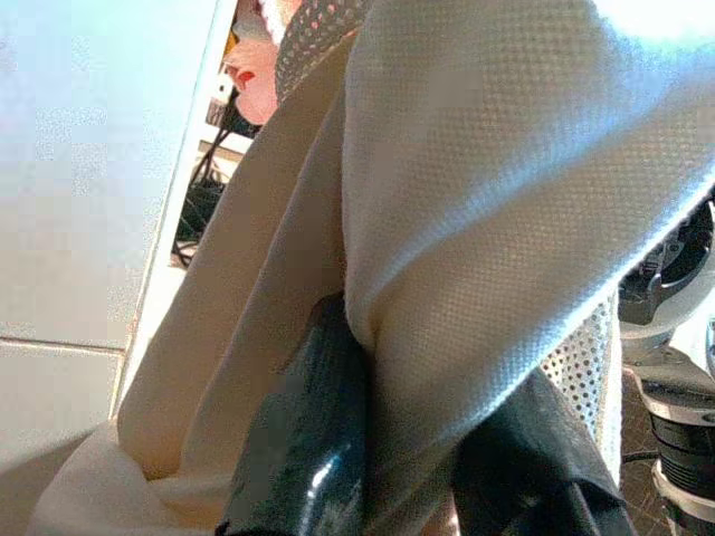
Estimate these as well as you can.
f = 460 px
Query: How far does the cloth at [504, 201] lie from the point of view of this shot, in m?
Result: 0.057 m
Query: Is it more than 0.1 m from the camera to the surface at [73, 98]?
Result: Yes
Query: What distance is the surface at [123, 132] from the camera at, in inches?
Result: 10.2 in
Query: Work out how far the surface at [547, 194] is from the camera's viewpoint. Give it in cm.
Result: 5.6 cm
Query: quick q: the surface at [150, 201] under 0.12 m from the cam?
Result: No
